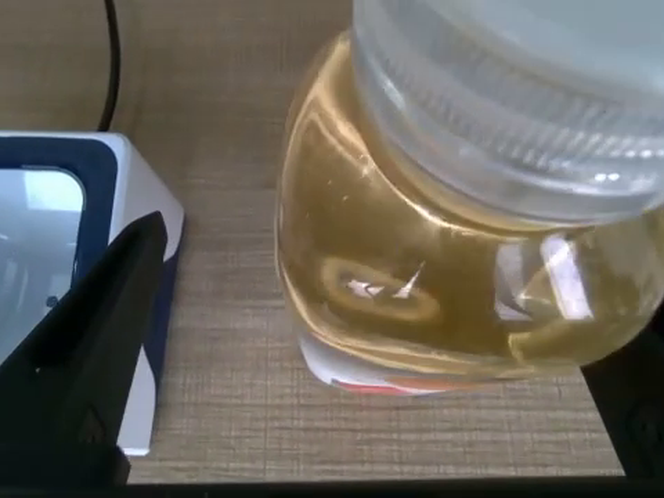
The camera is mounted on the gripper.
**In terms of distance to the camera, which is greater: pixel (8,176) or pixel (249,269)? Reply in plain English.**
From the camera's viewpoint, the farther of pixel (8,176) and pixel (249,269) is pixel (249,269).

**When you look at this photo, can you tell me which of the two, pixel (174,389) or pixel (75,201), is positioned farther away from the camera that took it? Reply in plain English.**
Of pixel (174,389) and pixel (75,201), the one sitting further away is pixel (174,389).

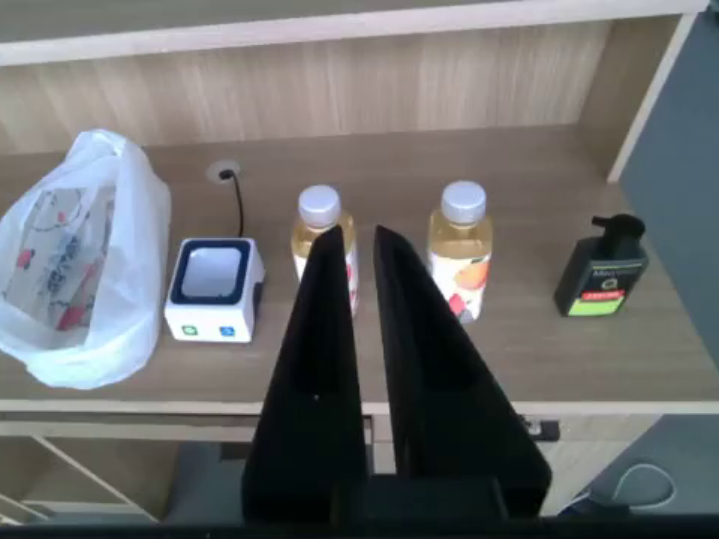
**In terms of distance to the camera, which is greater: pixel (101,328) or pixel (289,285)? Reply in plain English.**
From the camera's viewpoint, the farther of pixel (101,328) and pixel (289,285) is pixel (289,285).

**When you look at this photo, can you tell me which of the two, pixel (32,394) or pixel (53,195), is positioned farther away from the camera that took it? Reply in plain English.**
Of pixel (32,394) and pixel (53,195), the one sitting further away is pixel (53,195).

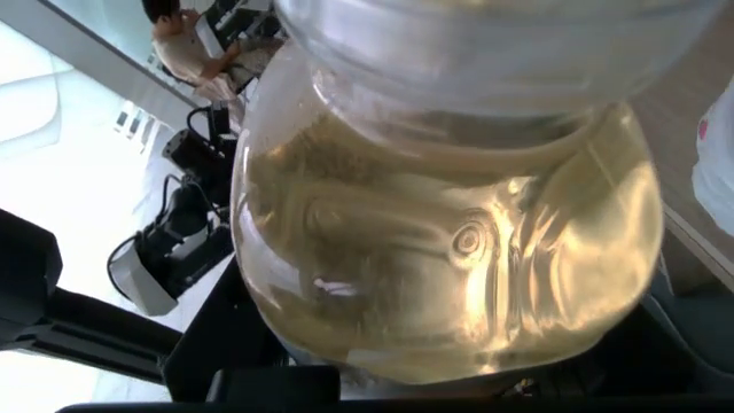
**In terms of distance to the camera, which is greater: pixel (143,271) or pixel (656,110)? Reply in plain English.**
From the camera's viewpoint, the farther of pixel (143,271) and pixel (656,110) is pixel (143,271).

